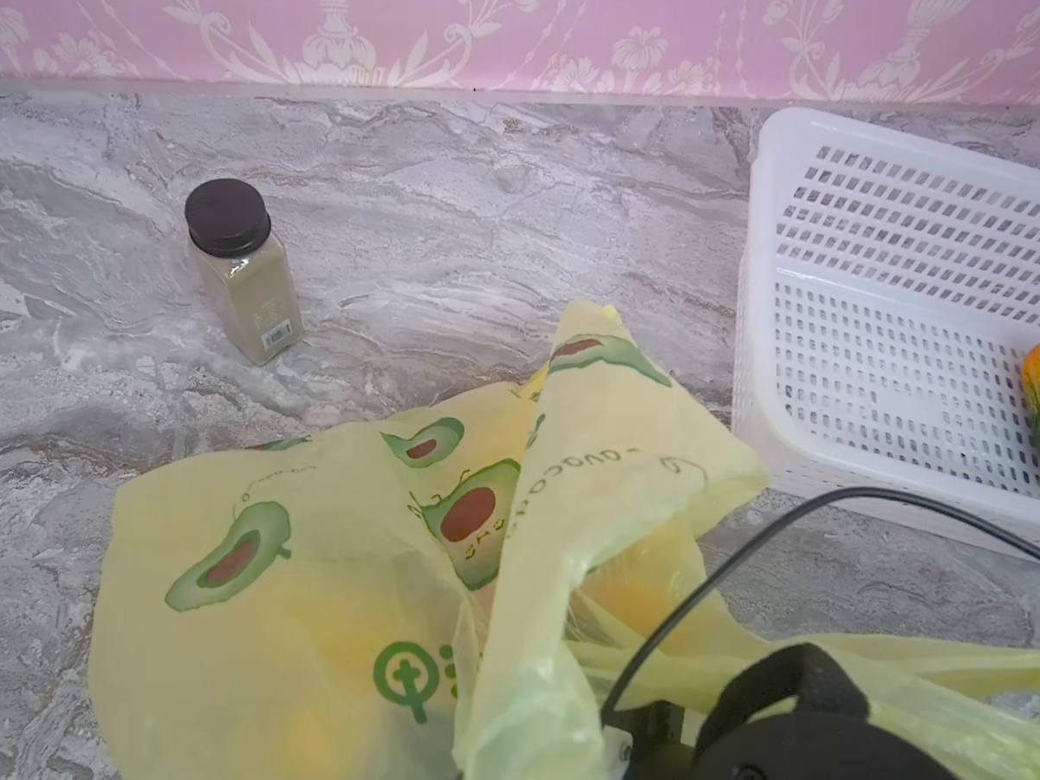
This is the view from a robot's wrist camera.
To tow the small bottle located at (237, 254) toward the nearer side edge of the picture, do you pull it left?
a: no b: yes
b
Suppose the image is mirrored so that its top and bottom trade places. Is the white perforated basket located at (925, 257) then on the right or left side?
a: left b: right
b
